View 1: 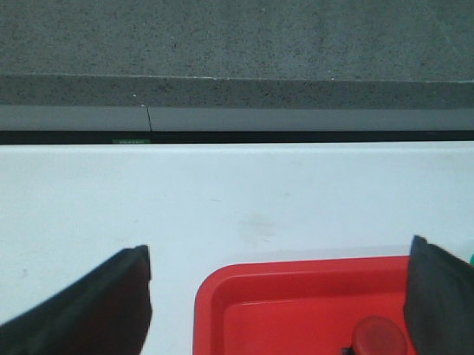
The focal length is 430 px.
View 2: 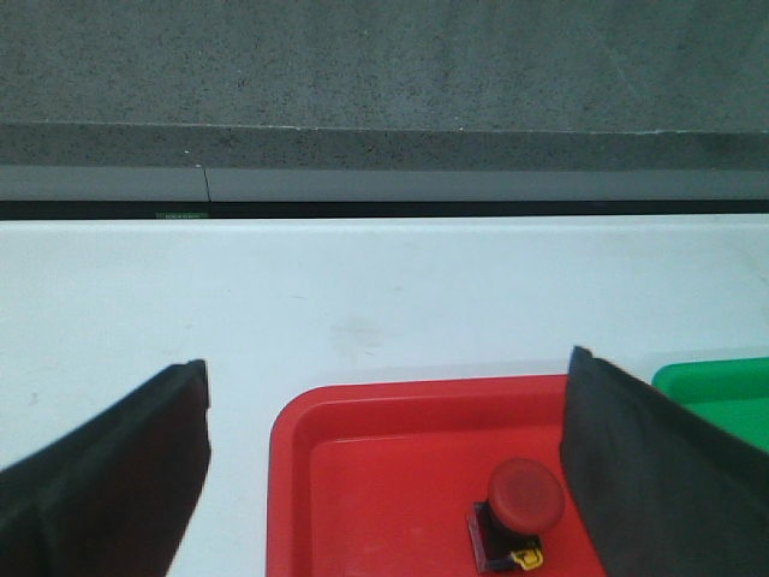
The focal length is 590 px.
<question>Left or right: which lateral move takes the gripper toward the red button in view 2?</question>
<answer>right</answer>
